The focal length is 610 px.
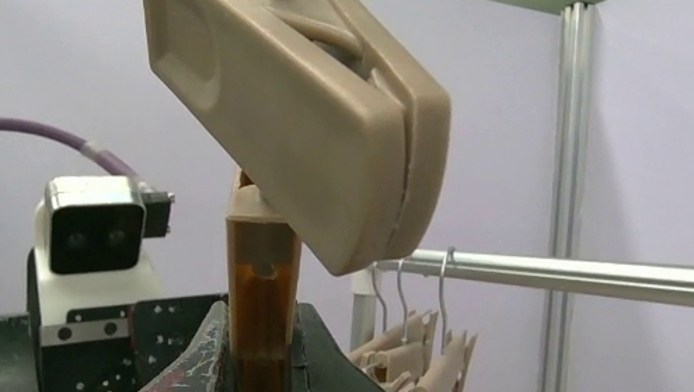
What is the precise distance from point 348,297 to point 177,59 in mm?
769

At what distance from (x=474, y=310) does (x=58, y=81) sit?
0.670m

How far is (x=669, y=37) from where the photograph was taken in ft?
2.821

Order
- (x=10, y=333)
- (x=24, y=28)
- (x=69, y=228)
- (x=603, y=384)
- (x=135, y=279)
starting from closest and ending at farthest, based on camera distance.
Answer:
1. (x=10, y=333)
2. (x=69, y=228)
3. (x=135, y=279)
4. (x=24, y=28)
5. (x=603, y=384)

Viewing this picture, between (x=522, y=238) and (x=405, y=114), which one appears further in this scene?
(x=522, y=238)

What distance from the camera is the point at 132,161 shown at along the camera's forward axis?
2.491 feet

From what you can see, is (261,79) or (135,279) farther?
(135,279)

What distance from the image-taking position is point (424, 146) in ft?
0.275

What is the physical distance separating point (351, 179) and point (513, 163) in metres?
0.923

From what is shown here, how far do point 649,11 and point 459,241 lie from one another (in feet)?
1.346

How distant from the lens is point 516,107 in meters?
0.975

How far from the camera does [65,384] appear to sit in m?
0.238

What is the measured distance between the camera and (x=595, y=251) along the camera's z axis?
93.1 cm

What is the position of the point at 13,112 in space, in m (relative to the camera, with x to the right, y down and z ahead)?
(-0.407, -0.103, 0.709)

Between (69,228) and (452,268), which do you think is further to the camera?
(452,268)

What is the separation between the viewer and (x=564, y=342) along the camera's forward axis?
0.957m

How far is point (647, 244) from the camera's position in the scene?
855 millimetres

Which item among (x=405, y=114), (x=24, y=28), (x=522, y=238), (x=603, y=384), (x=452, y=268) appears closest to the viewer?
(x=405, y=114)

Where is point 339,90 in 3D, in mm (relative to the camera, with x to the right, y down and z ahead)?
(-1, -14, 83)

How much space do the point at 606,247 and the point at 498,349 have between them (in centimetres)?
21.9

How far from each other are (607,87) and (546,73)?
0.313ft

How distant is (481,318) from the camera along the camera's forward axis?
3.091 ft

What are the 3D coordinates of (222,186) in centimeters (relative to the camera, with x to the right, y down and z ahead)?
(-16.7, -1.2, 80.1)
